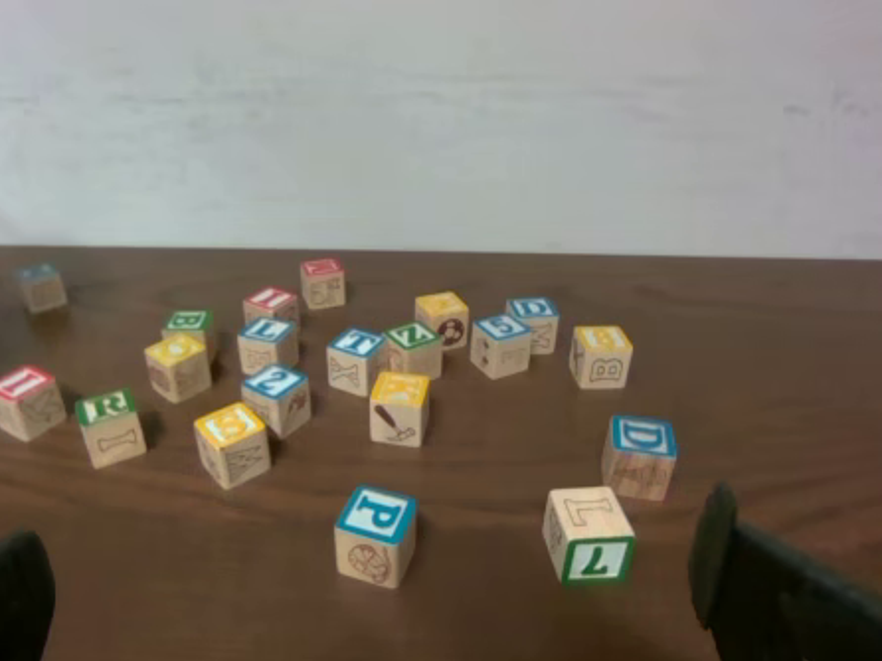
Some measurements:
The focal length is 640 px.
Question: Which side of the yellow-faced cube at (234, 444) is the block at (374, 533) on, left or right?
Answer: right

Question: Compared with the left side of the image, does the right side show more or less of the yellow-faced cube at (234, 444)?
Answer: less

